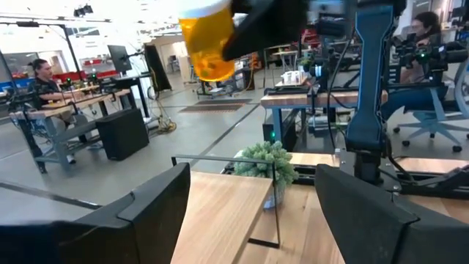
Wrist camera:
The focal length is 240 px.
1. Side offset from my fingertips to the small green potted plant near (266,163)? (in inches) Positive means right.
2.1
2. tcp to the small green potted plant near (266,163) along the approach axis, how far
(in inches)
13.9
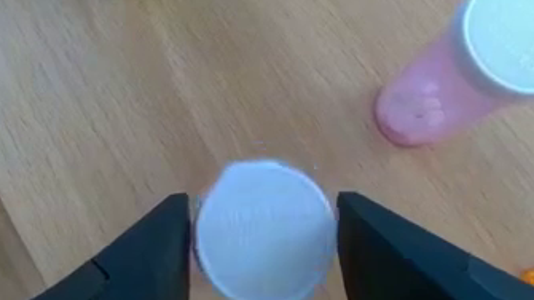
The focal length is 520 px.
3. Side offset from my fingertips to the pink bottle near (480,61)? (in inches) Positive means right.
1.7
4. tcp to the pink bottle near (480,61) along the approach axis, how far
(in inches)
0.4
